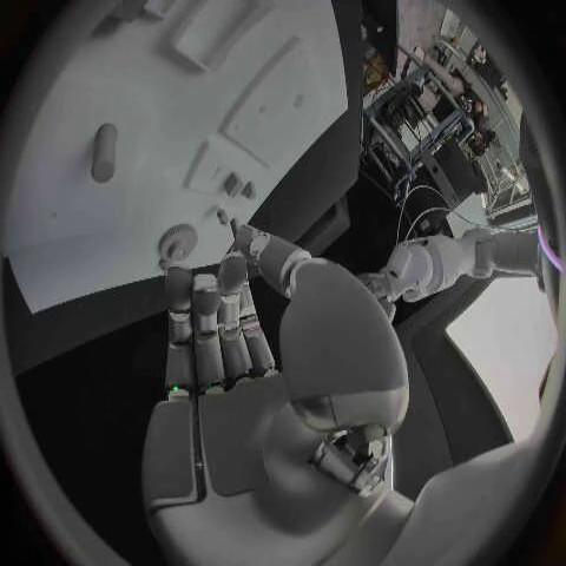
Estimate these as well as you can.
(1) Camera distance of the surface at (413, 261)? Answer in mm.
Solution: 227 millimeters
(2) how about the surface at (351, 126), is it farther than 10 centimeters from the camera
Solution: yes
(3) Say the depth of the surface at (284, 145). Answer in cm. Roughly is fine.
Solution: 20 centimeters
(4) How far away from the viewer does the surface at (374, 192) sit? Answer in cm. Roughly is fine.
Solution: 232 centimeters
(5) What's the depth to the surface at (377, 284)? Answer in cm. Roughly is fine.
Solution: 29 centimeters
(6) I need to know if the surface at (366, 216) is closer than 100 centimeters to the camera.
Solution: no
